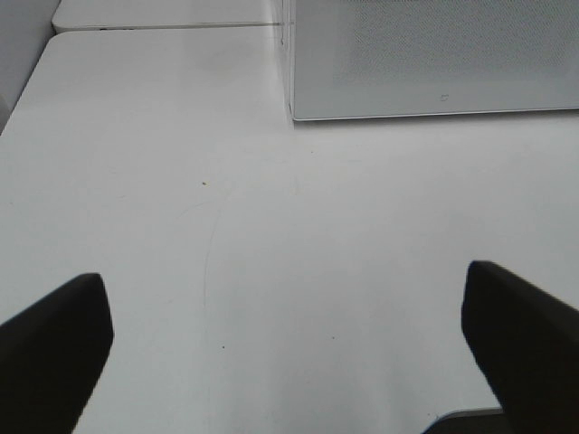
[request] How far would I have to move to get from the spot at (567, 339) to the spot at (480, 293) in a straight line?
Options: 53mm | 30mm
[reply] 30mm
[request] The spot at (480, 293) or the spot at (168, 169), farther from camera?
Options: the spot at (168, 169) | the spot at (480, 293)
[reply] the spot at (168, 169)
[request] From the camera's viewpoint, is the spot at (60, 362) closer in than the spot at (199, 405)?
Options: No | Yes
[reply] Yes
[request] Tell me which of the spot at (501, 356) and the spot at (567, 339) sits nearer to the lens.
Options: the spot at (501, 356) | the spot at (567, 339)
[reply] the spot at (567, 339)
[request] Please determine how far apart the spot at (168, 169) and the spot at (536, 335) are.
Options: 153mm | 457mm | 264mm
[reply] 457mm
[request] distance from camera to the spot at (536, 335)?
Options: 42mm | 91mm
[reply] 91mm
